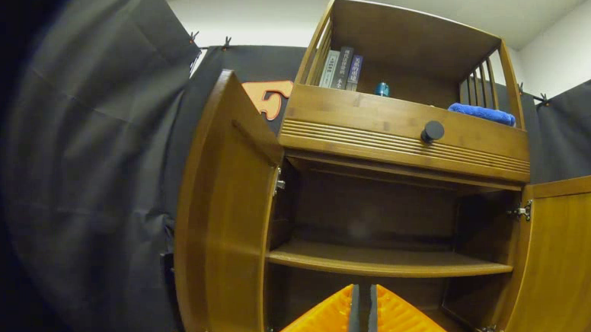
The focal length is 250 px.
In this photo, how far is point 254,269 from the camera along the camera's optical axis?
0.343 m

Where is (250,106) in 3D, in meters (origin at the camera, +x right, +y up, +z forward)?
(-0.051, 0.070, 0.255)

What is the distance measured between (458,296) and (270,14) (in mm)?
2272

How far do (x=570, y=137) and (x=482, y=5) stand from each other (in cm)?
157.5

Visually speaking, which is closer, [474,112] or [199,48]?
[474,112]

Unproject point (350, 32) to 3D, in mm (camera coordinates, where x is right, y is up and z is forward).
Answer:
(158, 536, 727)

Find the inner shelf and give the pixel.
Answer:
(387, 261)

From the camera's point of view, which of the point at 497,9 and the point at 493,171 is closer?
the point at 493,171

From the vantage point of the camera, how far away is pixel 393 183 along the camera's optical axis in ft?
2.386

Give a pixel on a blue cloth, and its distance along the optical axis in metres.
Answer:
[483, 112], 0.425 metres

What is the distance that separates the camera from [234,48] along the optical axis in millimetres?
1184

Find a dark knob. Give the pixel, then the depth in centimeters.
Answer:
(431,132), 37.3 centimeters

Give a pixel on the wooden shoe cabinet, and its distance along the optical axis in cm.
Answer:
(402, 139), 41.5 cm

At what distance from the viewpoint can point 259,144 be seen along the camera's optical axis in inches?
12.09

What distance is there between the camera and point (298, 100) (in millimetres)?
471

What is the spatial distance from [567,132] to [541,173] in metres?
0.352

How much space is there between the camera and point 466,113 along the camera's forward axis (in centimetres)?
43.9

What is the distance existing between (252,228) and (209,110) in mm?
212

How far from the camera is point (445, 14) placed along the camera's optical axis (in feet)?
4.835

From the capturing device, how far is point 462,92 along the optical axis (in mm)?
769

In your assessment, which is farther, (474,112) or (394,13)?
(394,13)
